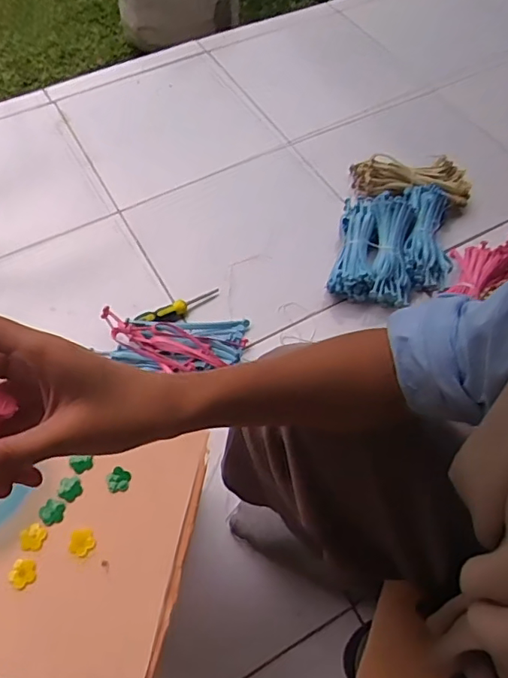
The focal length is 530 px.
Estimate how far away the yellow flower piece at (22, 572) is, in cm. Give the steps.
Opposite edges: (21, 559), (21, 590)
Actual size ≈ 2.8 cm
Size in the image = 590 − 559 = 31 px
Distance = focal length × actual size / size in the image = 530 × 2.8 / 31 = 47.9 cm
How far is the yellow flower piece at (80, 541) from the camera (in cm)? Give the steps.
Opposite edges: (82, 529), (82, 558)
Actual size ≈ 2.7 cm
Size in the image = 558 − 529 = 29 px
Distance = focal length × actual size / size in the image = 530 × 2.7 / 29 = 49.3 cm
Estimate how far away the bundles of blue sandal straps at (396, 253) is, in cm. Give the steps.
Opposite edges: (333, 266), (452, 266)
Actual size ≈ 21.0 cm
Size in the image = 452 − 333 = 119 px
Distance = focal length × actual size / size in the image = 530 × 21.0 / 119 = 93.5 cm
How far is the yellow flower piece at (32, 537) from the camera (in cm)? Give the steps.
Opposite edges: (34, 523), (34, 552)
Actual size ≈ 2.7 cm
Size in the image = 552 − 523 = 29 px
Distance = focal length × actual size / size in the image = 530 × 2.7 / 29 = 49.3 cm
